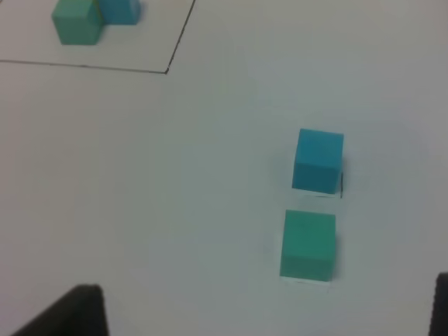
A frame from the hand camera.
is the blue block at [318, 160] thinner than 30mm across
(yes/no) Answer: No
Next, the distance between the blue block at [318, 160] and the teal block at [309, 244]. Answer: Around 85mm
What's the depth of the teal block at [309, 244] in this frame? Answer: Around 361mm
